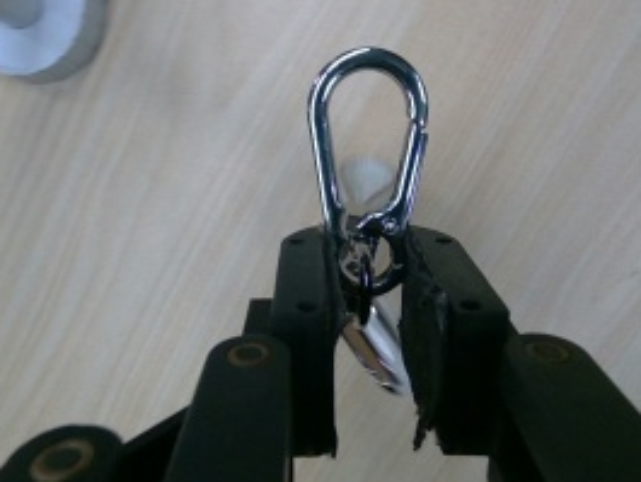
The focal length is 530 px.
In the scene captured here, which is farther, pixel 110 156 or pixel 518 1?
pixel 110 156

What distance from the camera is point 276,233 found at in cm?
23.0

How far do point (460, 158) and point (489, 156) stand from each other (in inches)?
0.47

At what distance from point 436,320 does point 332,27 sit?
0.562ft

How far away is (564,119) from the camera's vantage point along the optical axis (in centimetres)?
21.3

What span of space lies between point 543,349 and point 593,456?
2.1 centimetres

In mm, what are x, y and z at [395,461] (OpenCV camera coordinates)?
(34, 100, 239)

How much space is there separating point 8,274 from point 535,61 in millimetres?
251

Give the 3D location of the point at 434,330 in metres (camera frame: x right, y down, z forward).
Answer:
(0.017, 0.013, 0.079)

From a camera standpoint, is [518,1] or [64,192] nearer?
[518,1]

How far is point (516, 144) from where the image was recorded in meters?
0.216

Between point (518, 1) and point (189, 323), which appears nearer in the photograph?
point (518, 1)

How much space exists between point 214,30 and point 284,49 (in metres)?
0.031

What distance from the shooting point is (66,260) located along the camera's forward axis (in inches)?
9.46

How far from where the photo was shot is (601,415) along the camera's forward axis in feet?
0.192

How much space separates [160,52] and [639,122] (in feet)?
0.662

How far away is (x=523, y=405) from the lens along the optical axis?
63 mm

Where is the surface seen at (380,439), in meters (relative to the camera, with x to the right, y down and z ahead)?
(0.027, 0.090, 0.238)

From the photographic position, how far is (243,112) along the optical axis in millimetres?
224

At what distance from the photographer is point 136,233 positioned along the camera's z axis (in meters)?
0.236

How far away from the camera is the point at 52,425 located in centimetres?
25.2
